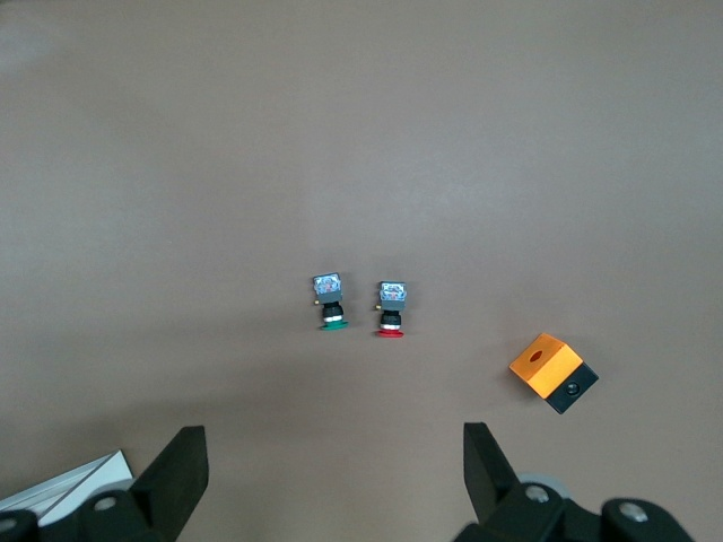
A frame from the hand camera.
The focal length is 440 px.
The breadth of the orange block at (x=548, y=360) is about 7 cm.
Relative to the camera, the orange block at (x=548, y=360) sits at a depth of 57 cm.
